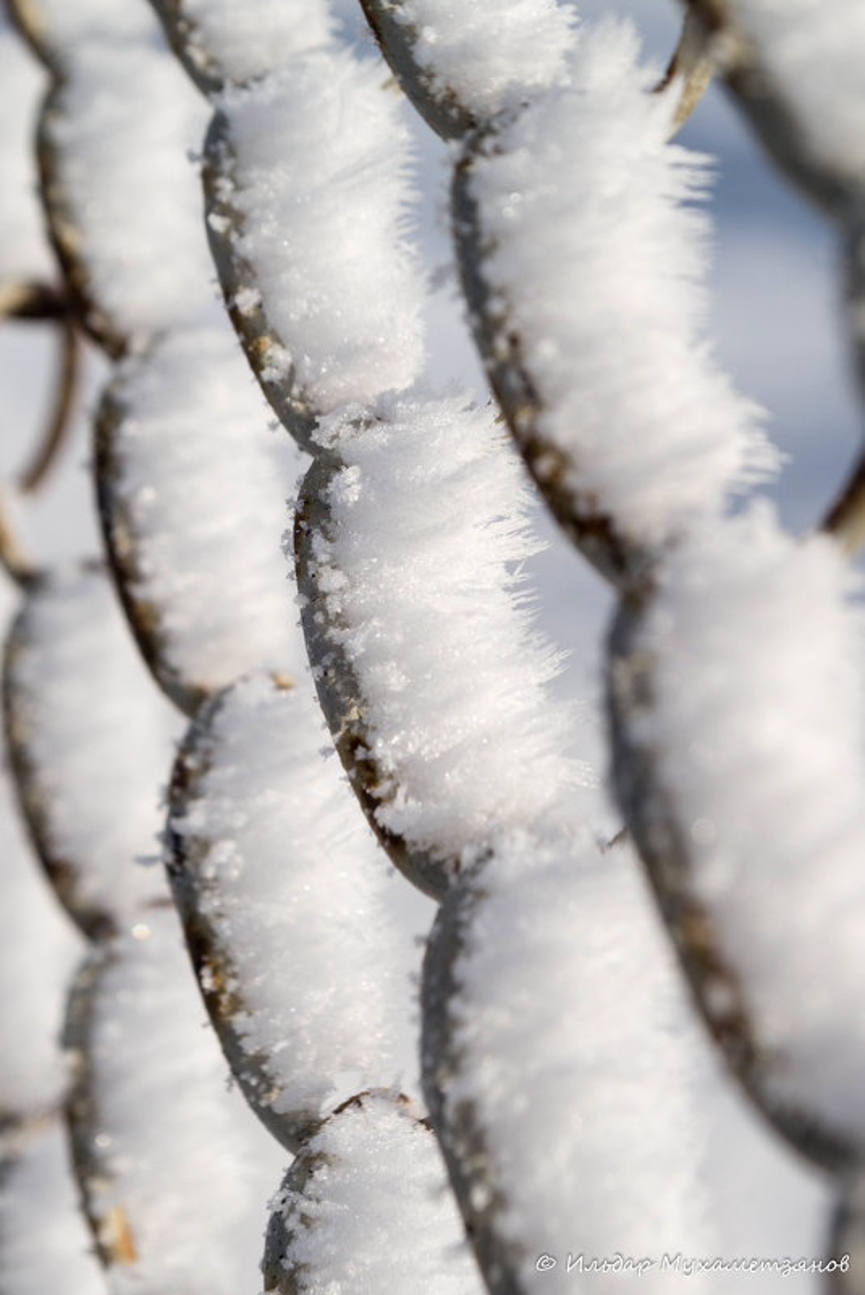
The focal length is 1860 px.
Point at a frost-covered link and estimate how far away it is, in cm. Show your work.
Location: (600, 309)
Endpoints: (581, 37), (639, 571)
Apparent size = √((639 − 581)² + (571 − 37)²) = 537 px
Actual size ≈ 5.5 cm
Distance from the camera = focal length × actual size / apparent size = 1860 × 5.5 / 537 = 19.1 cm
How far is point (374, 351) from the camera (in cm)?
24.3
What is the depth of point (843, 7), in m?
0.169
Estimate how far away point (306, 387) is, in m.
0.242
